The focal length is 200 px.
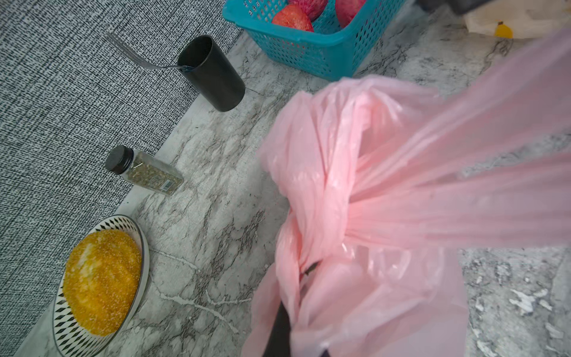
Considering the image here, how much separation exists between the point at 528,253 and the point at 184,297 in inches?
15.98

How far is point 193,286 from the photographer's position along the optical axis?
0.961 feet

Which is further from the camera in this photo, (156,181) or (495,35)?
(156,181)

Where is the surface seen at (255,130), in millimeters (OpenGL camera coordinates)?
(-63, 85, -351)

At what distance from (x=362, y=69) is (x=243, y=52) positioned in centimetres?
26.9

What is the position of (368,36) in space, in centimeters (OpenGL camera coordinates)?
(11.2, 19.8, -28.9)

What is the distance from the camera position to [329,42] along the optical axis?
9.18 inches

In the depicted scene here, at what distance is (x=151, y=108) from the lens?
1.465ft

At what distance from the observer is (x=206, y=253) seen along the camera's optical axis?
0.30m

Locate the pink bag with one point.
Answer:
(370,191)

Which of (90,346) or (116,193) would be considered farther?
(116,193)

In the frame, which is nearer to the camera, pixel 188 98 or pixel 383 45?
pixel 383 45

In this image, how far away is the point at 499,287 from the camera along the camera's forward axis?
0.610 feet

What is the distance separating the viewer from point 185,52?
0.36 meters

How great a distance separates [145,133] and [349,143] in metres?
0.53

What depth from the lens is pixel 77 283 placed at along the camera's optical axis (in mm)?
285

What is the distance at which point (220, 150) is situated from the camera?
14.32 inches

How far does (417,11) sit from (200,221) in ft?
1.53
